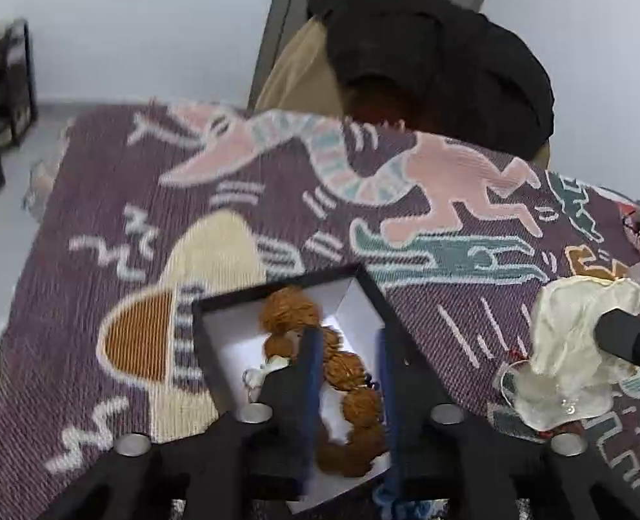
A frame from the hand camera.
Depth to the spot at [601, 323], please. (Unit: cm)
13.6 cm.
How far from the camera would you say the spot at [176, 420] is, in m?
0.202 m.
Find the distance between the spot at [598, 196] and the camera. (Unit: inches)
20.7 in.
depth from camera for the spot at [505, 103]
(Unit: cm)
58.2 cm.
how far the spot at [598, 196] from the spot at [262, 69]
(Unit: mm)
1395 mm.
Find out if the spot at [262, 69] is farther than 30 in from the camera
Yep.
